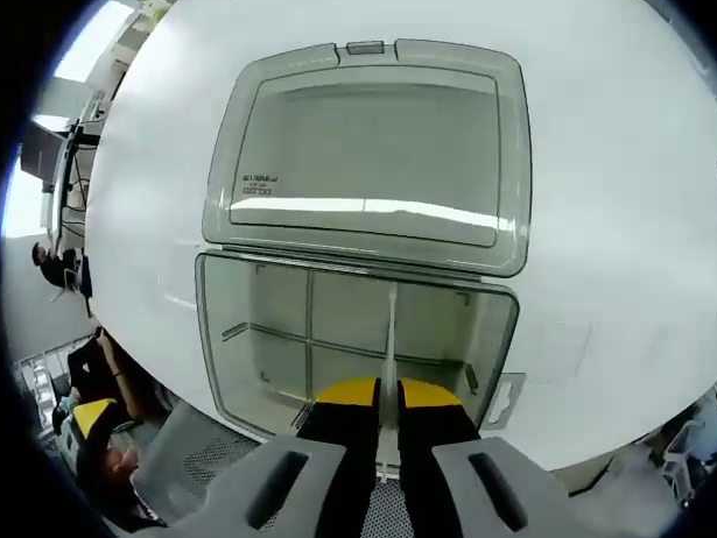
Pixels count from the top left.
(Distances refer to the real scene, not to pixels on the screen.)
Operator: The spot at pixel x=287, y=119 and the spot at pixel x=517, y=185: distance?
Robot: 0.125 m.
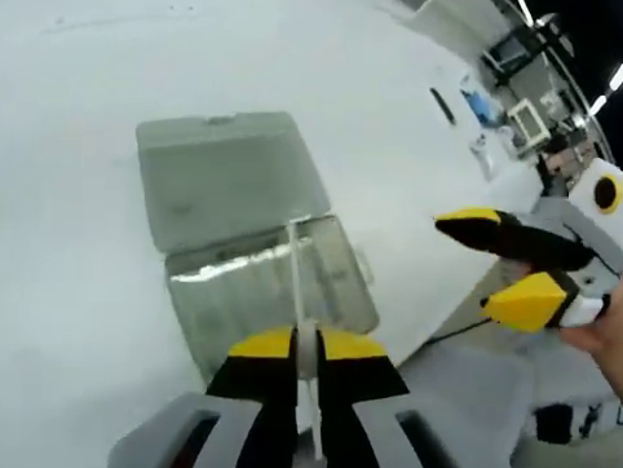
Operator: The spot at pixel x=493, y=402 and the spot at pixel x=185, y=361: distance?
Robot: 0.315 m.
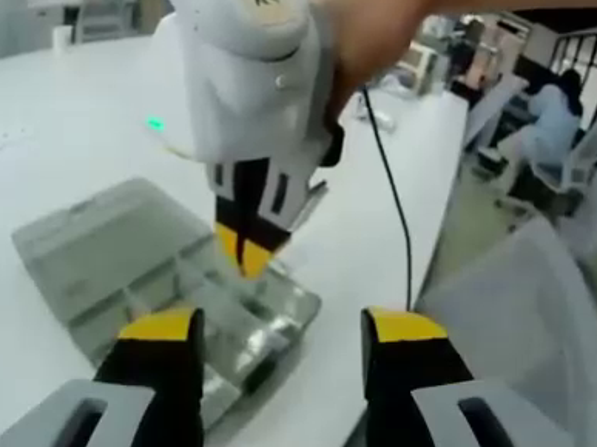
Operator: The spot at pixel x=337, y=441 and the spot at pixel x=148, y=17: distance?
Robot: 4.375 m.
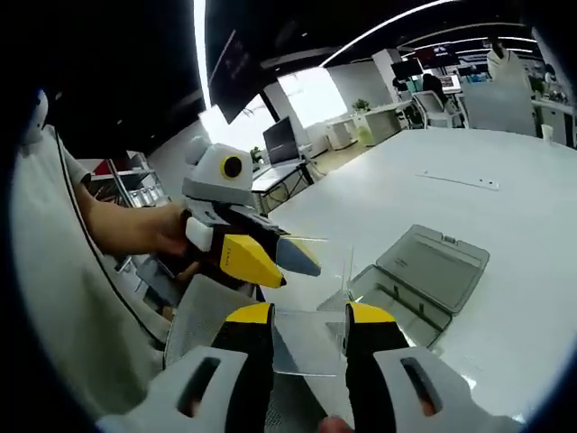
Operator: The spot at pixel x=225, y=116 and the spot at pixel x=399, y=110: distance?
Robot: 3.932 m.
